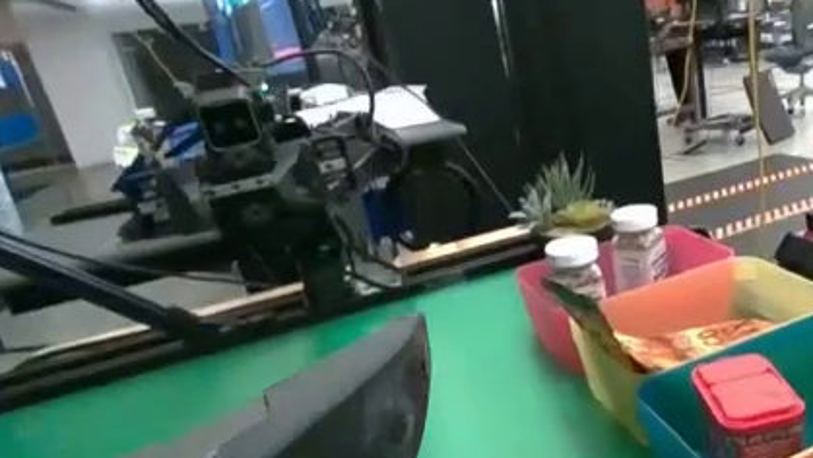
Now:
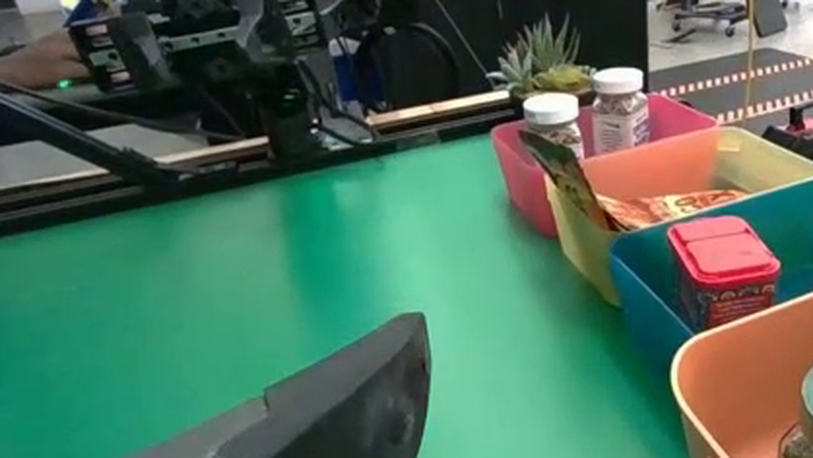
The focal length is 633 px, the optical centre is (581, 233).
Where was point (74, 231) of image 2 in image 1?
[118, 390]
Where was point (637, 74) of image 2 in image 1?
[652, 210]
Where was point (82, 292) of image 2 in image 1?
[123, 454]
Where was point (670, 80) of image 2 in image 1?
[686, 191]
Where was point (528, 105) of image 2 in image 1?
[550, 250]
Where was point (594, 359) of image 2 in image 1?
out of view
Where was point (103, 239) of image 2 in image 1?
[145, 397]
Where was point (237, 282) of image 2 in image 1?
hidden
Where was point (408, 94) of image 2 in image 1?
[433, 225]
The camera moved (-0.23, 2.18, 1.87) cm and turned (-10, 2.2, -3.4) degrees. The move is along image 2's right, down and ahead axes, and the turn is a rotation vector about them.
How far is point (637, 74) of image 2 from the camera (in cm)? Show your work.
Match in image 1: (652, 210)
Lens distortion: small
Corrected for the turn = (652, 210) rotated by (10, -2.2, 3.4) degrees = (633, 102)
Parallax in y = 102 - 74 = 28 px
Pixels from centre = 102 - 233 = -131 px
Depth = (focal length × move down - pixels from centre × move ahead) / parallax = (633 × 2.18 - (-131) × 1.87) / 28 = (1379.94 - (-244.97)) / 28 = 1624.91 / 28 = 58.0 cm
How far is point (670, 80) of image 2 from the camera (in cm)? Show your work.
Match in image 1: (686, 191)
Lens distortion: small
Corrected for the turn = (686, 191) rotated by (10, -2.2, 3.4) degrees = (669, 84)
Parallax in y = 84 - 80 = 4 px, too small to triangulate
Depth by eye ≈ 371.3 cm
